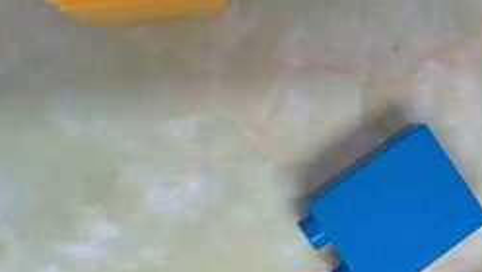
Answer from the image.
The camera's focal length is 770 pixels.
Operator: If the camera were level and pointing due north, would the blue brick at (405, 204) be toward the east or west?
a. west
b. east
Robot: b
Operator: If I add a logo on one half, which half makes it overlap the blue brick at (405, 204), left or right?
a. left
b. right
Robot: b
